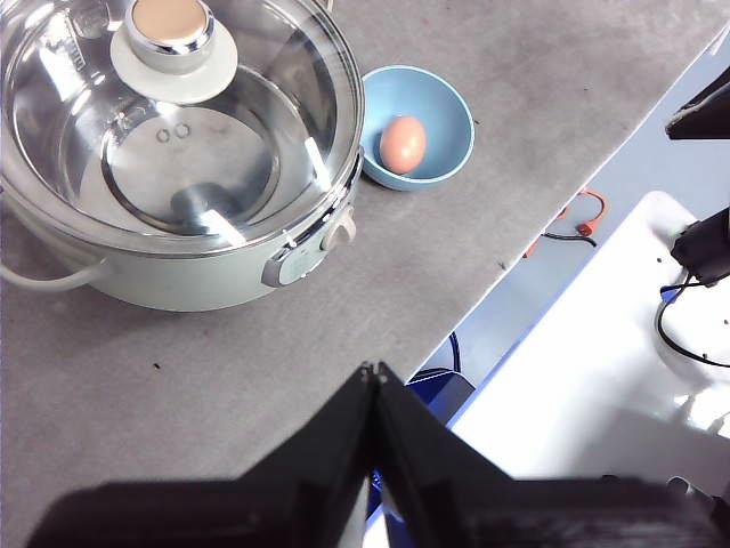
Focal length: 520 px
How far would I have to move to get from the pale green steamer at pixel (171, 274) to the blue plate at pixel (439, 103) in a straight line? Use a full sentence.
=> The segment joining the pale green steamer at pixel (171, 274) and the blue plate at pixel (439, 103) has a length of 30.4cm.
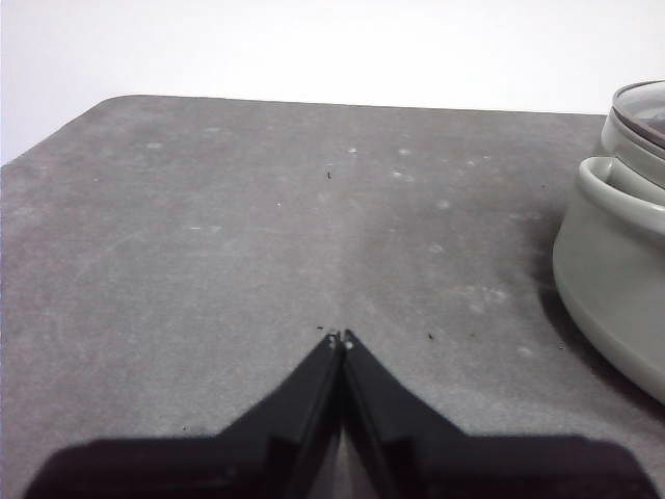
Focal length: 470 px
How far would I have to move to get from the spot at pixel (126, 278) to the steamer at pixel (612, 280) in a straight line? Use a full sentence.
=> The segment joining the spot at pixel (126, 278) and the steamer at pixel (612, 280) has a length of 30.9cm.
